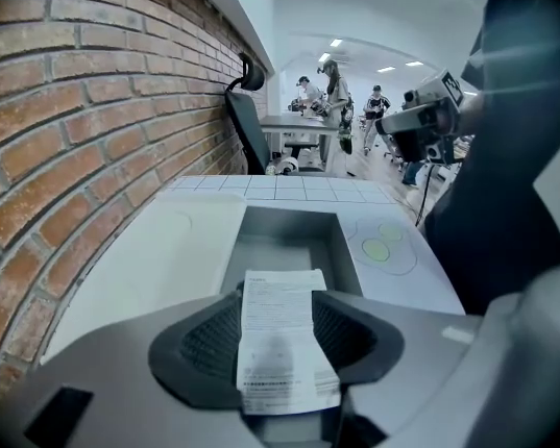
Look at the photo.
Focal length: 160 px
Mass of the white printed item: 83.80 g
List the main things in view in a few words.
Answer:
Gripper, printed white item, grey tray, brick wall, chair, table, people
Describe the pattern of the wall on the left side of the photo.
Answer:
The wall has rows of reddish-orange bricks separated by grey mortar lines.
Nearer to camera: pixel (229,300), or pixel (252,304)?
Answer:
pixel (229,300)
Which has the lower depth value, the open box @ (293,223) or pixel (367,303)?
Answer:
pixel (367,303)
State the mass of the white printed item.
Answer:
The white printed item has a mass of 83.80 g.
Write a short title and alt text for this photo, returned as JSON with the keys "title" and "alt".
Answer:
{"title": "Gripper Holding a Printed White Item", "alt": "A wide-angle view of a dark gripper holding a white item with printed text over a grey tray, with a brick wall on the left and people in the background."}
